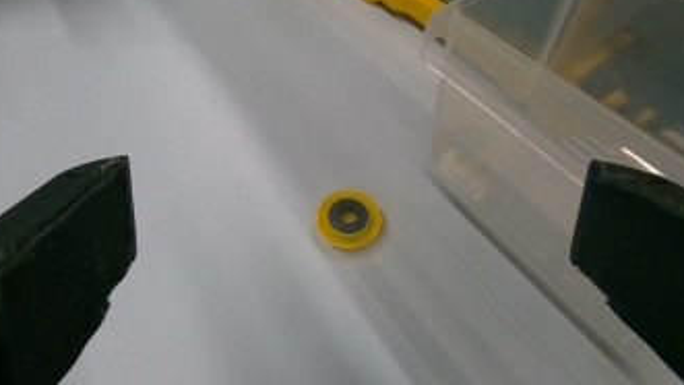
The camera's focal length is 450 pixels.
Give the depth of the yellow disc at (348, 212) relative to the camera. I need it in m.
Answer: ~0.205 meters
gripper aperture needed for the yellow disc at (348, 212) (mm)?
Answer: ~29 millimeters
